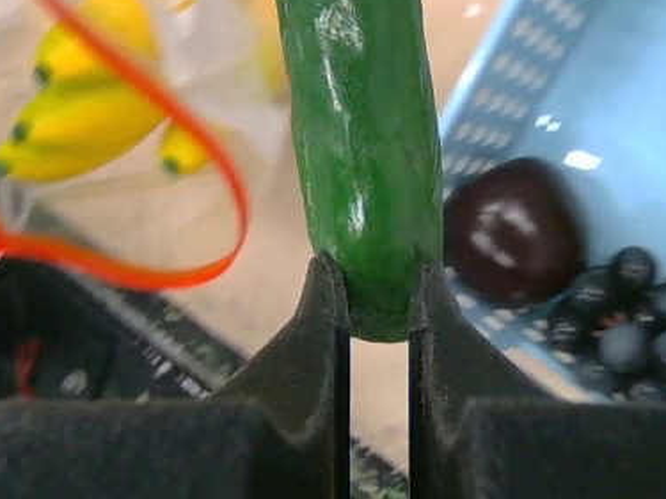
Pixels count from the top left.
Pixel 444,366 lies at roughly 0.09 metres from the camera.
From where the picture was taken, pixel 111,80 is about 0.25 metres away.
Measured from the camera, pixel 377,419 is 0.38 metres away.
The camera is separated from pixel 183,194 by 0.44 metres.
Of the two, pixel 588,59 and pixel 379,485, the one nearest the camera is pixel 588,59.
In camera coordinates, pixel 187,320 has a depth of 0.44 metres.
